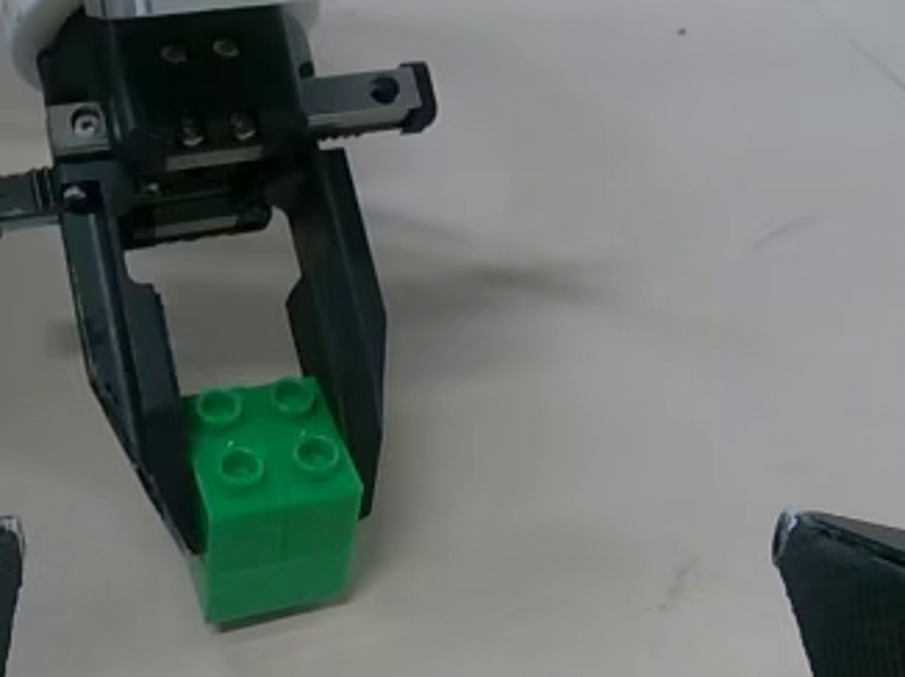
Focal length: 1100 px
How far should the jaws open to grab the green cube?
3.0cm
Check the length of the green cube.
4.5cm
